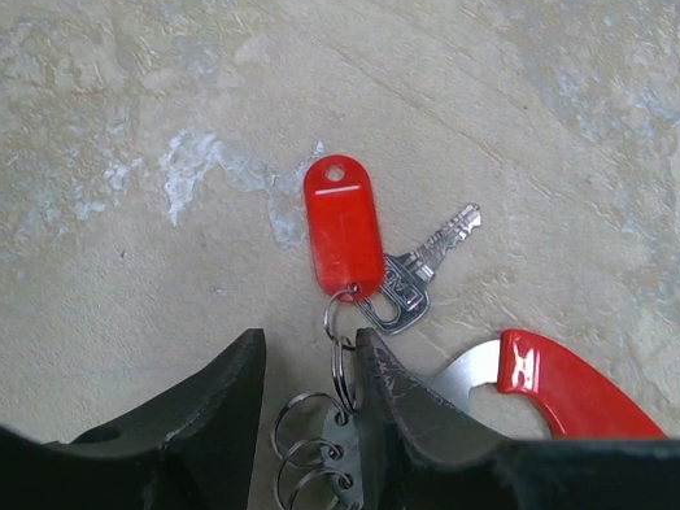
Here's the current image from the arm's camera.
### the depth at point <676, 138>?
182 mm.

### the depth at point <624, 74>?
187 mm.

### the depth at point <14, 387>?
147 mm.

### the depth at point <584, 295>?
166 mm.

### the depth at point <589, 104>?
183 mm.

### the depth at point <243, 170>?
167 mm.

